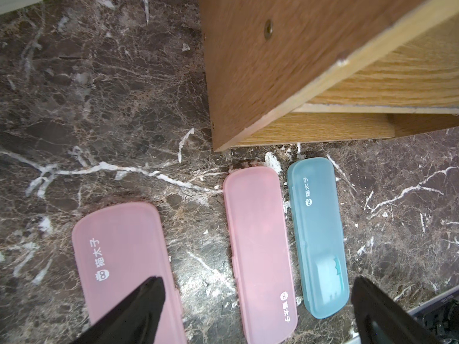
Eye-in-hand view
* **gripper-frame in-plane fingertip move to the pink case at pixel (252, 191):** left 0.2 in; down 1.7 in
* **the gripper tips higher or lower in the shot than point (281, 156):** lower
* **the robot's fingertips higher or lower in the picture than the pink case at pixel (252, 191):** lower
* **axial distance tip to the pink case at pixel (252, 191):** 6.0 in
